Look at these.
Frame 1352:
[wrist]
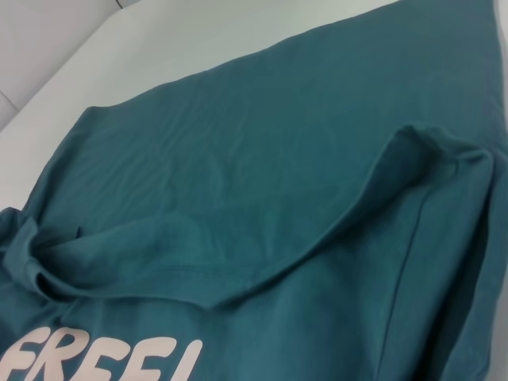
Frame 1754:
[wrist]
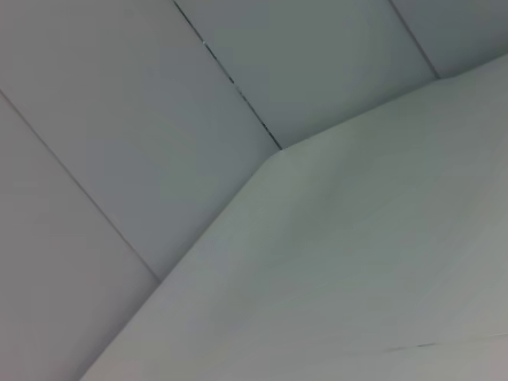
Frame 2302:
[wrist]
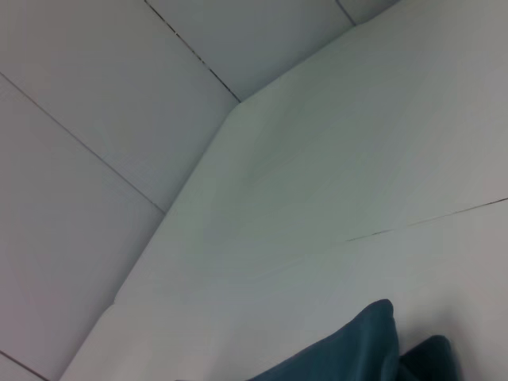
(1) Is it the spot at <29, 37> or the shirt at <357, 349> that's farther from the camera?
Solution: The spot at <29, 37>
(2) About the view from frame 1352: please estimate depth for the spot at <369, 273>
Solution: Roughly 27.5 cm
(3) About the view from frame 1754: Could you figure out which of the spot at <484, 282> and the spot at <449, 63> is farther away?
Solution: The spot at <449, 63>
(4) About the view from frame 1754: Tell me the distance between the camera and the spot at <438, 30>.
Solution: Roughly 102.1 cm
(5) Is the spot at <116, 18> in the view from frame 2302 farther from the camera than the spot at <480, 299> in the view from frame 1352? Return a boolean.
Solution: True
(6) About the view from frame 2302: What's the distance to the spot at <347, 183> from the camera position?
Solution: Roughly 56.0 cm
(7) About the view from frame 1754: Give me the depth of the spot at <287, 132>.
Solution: Roughly 130.2 cm
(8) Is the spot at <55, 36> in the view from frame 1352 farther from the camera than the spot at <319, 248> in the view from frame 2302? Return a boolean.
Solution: True
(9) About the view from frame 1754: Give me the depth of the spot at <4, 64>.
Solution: Roughly 101.0 cm
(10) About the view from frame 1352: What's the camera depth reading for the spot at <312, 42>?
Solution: Roughly 52.7 cm
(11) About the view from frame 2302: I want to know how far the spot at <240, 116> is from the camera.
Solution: Roughly 112.3 cm
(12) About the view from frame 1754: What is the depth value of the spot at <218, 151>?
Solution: Roughly 124.8 cm
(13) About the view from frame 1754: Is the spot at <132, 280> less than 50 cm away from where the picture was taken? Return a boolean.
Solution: False
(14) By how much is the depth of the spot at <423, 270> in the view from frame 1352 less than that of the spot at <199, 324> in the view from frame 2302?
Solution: 32.2 cm
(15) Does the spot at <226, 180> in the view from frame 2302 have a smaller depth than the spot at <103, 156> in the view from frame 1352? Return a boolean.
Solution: False
